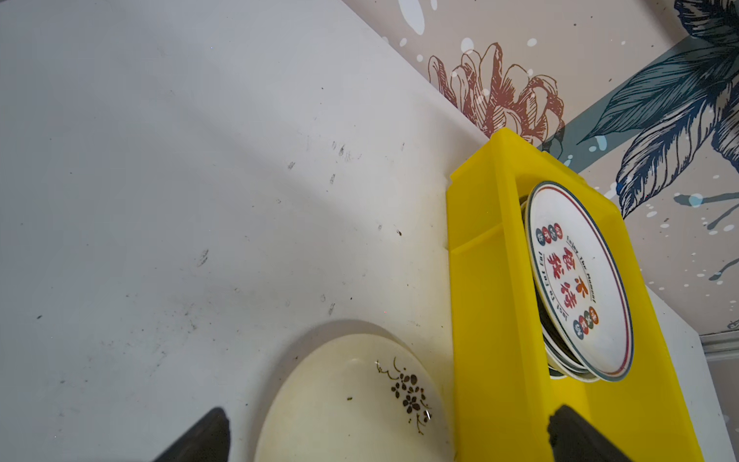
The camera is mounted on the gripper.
- How far back from the lens is the spot at 471,197? Answer in inches.
- 13.8 inches
- Is the spot at 291,356 more distant from the camera than 5 inches?
- yes
- camera to the spot at 643,177 distance pls
Answer in inches.
- 20.0 inches
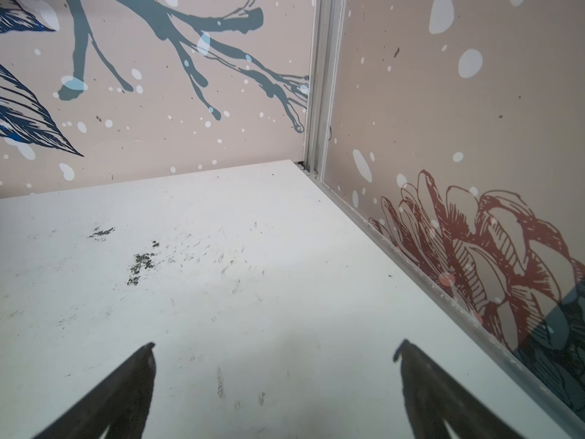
- How far back from the lens is the spot at 25,231? Answer in inches.
- 11.9 inches
- Is the spot at 7,182 more distant from the camera than 28 inches?
- no
- camera to the spot at 79,284 distance pls
Answer in inches.
- 9.7 inches
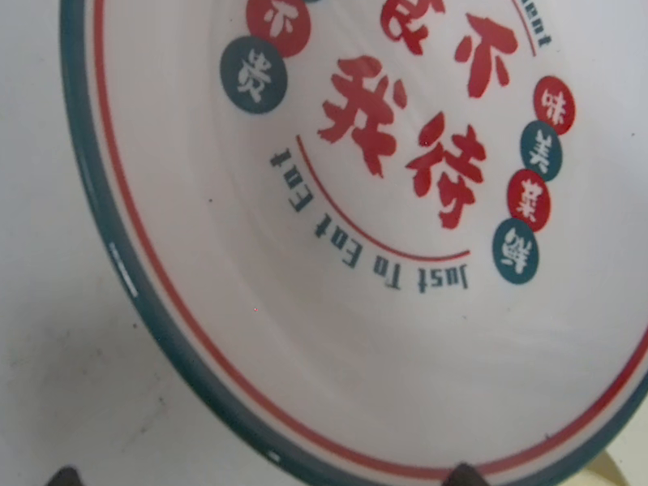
- How far back from the lens is the spot at 621,329? Answer in inches.
- 7.2 inches
- Is the spot at 392,250 more distant from the camera than 3 inches?
- yes
- camera to the spot at 561,306 distance pls
Answer in inches.
- 7.2 inches
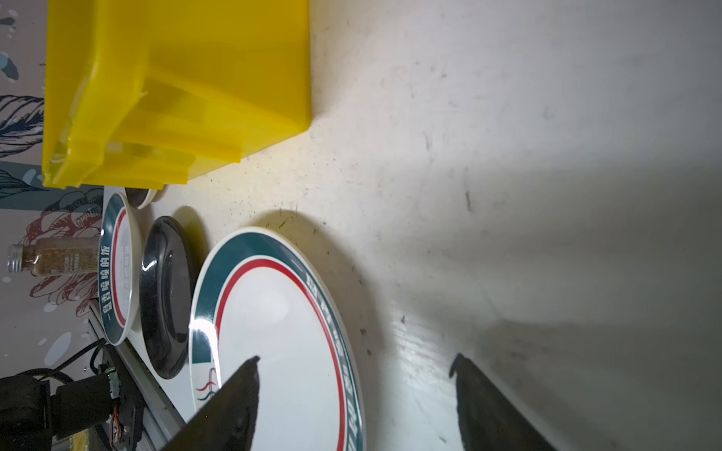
- How far back from the lens is the spot at 419,418? Answer in inches.
- 4.7 inches
- Is the spot at 537,180 more distant from the camera than 5.7 inches?
- no
- camera to the spot at 450,266 distance pls
Answer in inches.
- 4.4 inches
